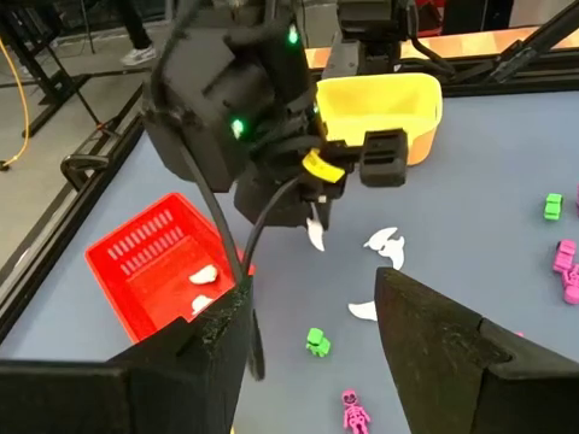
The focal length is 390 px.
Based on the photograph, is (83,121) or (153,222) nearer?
(153,222)

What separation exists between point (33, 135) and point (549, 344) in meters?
2.94

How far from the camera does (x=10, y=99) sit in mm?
2939

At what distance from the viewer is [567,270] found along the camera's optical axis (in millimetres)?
331

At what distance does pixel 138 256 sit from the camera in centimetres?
41.3

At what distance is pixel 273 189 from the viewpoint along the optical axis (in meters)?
0.28

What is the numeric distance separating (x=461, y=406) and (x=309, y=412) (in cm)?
26.4

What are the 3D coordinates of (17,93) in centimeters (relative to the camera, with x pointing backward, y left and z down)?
(-299.7, 217.2, -98.7)

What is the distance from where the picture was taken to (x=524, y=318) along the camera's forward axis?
12.60 inches

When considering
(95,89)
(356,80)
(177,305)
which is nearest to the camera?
(177,305)

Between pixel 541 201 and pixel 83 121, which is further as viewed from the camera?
pixel 83 121

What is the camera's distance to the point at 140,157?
56.9cm

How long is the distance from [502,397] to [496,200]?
393mm

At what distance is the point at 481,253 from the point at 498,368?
1.116 feet

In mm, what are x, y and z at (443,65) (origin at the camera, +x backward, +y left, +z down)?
(-529, -204, -201)

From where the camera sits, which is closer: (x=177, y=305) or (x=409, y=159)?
(x=177, y=305)

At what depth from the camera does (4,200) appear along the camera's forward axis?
2.04 metres

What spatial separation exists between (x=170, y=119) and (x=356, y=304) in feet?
0.75

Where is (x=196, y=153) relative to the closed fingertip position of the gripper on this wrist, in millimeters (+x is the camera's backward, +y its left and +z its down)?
(-116, 60, -57)

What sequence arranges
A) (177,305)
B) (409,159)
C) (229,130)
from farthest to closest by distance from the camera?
1. (409,159)
2. (177,305)
3. (229,130)

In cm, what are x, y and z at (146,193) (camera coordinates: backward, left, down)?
(-51.1, 19.1, -3.1)

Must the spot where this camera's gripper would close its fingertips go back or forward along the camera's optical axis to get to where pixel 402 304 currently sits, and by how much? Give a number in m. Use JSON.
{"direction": "back", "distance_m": 0.024}

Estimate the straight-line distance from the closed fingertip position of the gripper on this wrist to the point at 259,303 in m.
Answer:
0.27

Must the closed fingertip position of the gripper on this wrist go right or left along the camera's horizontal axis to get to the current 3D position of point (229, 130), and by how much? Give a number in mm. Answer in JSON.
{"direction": "left", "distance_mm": 39}

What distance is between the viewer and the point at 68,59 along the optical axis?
10.596ft

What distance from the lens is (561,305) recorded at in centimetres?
32.2

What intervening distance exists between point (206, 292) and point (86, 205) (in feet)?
0.79
